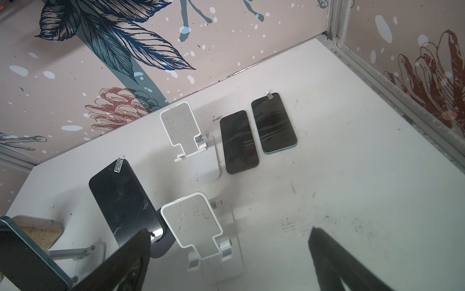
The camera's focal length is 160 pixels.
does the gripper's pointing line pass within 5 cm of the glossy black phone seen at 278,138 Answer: No.
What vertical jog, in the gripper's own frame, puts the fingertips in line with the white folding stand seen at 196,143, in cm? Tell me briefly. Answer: You'd move 6.0 cm down.
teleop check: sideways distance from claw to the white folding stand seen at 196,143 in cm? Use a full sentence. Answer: The left-right offset of the white folding stand seen at 196,143 with respect to the end effector is 6.7 cm left.
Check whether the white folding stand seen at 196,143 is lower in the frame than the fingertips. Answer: No.
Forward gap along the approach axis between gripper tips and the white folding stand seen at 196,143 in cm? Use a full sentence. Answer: Moving straight along its axis, the tool tip reaches the level of the white folding stand seen at 196,143 after 22.7 cm.
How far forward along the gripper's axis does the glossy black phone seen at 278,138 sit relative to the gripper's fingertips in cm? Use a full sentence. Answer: In the gripper's forward direction, the gap from the tips to the glossy black phone seen at 278,138 measures 24.2 cm.
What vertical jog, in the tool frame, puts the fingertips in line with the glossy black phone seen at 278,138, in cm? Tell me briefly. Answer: You'd move 5.7 cm down.
